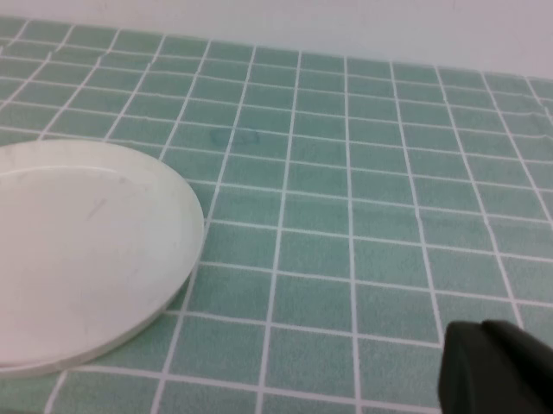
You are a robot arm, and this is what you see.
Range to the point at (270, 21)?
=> Approximately 549 mm
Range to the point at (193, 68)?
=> Approximately 520 mm
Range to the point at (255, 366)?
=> Approximately 274 mm
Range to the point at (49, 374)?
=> Approximately 260 mm
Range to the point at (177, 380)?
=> Approximately 264 mm
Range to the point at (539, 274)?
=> Approximately 342 mm
